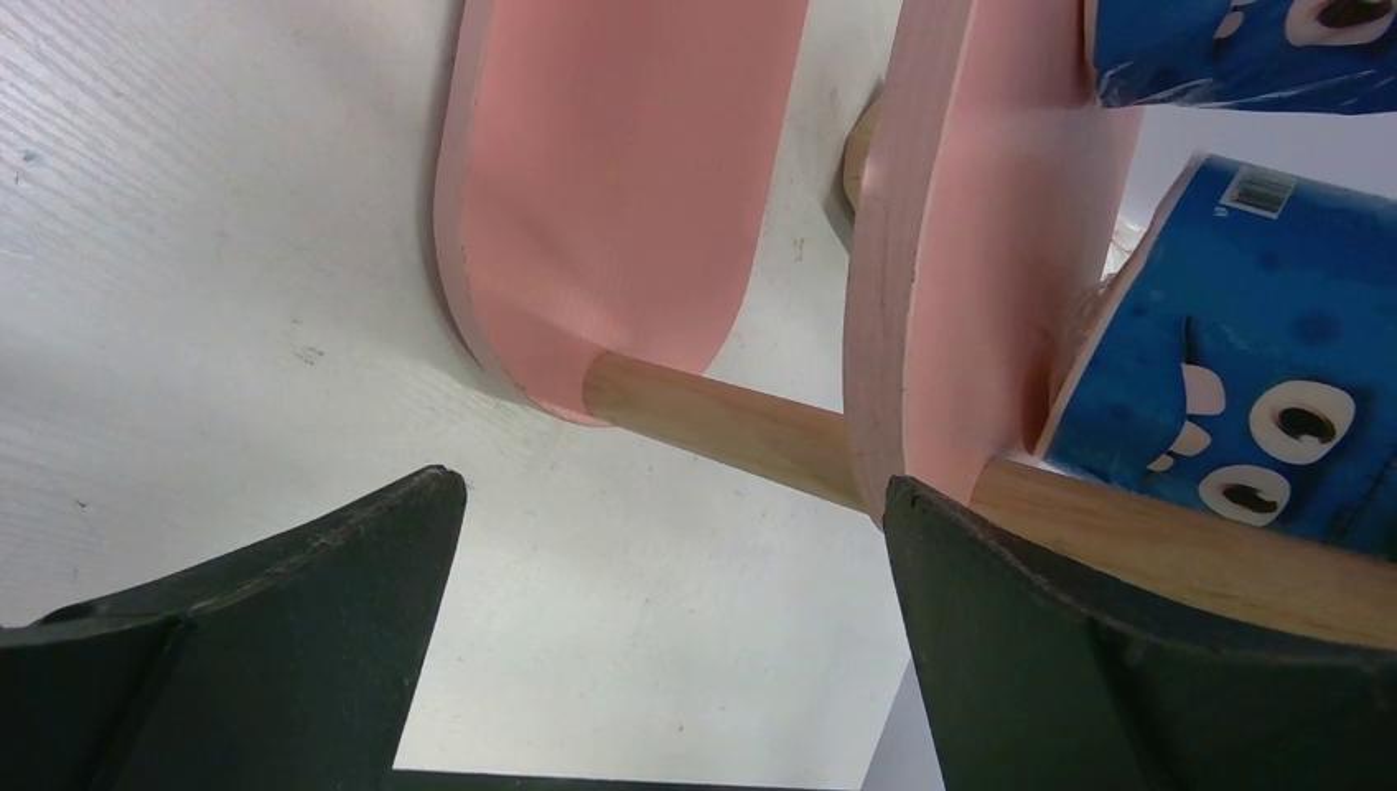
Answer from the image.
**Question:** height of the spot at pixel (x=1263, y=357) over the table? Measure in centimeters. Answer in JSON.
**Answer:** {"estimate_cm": 25.0}

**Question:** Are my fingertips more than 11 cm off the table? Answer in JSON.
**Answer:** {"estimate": true}

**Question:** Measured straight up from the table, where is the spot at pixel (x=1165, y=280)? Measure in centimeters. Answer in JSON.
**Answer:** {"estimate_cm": 22.8}

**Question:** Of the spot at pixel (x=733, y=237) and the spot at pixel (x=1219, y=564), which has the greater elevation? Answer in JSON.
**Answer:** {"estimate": "spot at pixel (x=1219, y=564)"}

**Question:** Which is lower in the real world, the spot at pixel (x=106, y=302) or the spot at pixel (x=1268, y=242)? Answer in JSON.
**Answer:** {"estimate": "spot at pixel (x=106, y=302)"}

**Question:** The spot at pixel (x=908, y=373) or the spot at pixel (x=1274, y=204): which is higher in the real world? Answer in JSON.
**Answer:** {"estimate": "spot at pixel (x=1274, y=204)"}

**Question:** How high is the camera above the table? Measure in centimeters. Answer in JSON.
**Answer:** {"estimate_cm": 24.9}

